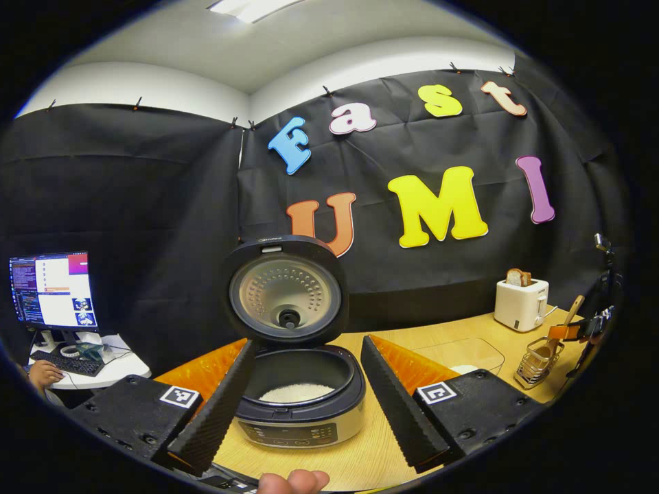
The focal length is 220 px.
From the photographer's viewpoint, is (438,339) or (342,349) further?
(438,339)

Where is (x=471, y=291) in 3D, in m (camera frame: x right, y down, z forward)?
(0.503, 0.172, 0.637)

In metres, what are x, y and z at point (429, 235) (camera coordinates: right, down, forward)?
(0.339, -0.044, 0.683)

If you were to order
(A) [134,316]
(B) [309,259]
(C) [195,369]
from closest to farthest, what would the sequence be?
1. (C) [195,369]
2. (B) [309,259]
3. (A) [134,316]

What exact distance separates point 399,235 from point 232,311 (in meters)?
0.590

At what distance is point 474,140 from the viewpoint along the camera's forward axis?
0.579 m

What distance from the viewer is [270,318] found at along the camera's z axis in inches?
13.94

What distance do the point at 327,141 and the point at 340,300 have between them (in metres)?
0.824

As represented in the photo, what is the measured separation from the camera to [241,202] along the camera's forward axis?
998mm

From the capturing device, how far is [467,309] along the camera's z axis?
656mm

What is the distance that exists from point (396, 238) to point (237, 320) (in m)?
0.582

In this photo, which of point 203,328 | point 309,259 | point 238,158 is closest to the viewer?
point 309,259

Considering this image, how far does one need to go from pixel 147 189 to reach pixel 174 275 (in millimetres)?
436

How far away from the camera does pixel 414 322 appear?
2.360 ft

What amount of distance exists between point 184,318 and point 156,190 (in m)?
0.632

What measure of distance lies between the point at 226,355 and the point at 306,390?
0.352m

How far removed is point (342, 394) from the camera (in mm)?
218

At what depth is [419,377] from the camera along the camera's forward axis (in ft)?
0.274

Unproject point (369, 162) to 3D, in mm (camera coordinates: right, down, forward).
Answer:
(160, -365, 774)

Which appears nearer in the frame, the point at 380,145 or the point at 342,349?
the point at 342,349

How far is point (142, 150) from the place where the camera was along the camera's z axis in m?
0.591

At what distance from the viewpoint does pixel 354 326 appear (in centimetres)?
78.6

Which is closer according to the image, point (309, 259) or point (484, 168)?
point (309, 259)
